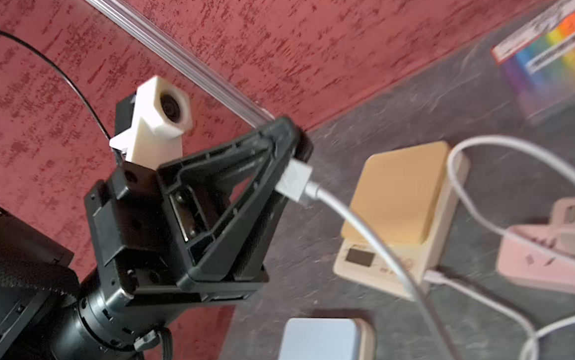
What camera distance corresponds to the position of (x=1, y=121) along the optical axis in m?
0.524

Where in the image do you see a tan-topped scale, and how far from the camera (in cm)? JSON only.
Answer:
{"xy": [396, 198], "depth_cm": 42.8}

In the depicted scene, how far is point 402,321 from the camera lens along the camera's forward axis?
37.5 cm

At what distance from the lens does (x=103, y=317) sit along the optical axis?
0.564 ft

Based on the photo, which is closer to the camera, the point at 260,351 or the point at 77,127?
the point at 260,351

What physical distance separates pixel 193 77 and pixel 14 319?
0.659 meters

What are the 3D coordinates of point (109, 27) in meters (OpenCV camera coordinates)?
(-0.369, -0.292, 0.672)

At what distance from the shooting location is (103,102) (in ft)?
2.079

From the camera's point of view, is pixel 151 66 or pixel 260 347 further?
pixel 151 66

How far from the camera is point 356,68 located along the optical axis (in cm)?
65.8

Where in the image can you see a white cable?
[376, 240]

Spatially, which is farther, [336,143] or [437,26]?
[336,143]

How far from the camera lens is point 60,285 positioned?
0.583ft

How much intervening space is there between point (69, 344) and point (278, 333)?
0.385m

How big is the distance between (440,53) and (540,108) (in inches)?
9.79

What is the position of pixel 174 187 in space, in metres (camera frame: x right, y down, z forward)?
(-0.060, 0.004, 0.170)

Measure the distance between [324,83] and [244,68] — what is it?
17.8cm

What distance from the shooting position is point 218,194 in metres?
0.186

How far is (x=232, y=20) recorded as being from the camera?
0.643 metres
